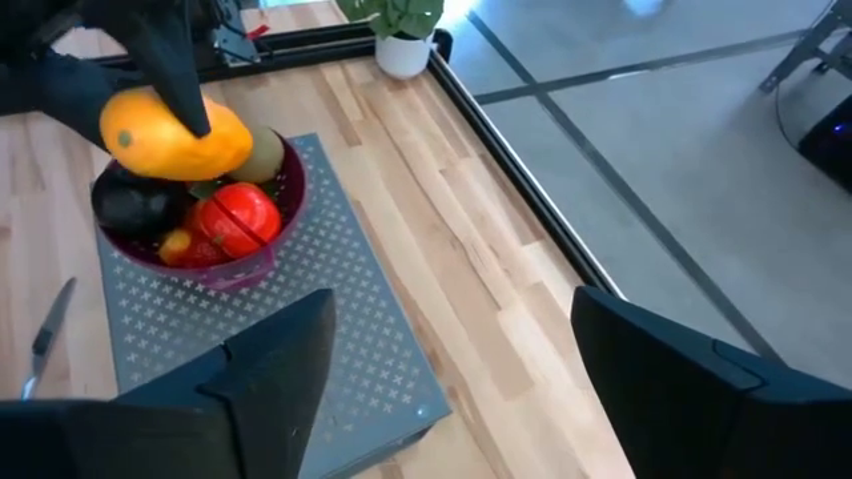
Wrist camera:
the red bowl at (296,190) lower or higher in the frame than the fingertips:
higher
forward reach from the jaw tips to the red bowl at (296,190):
251 mm
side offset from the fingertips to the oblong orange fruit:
left by 151 mm
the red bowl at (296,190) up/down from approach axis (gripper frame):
down by 34 mm
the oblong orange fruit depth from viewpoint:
243 mm
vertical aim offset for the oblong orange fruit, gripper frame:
up by 23 mm
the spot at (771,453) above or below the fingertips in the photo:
below
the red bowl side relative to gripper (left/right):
left
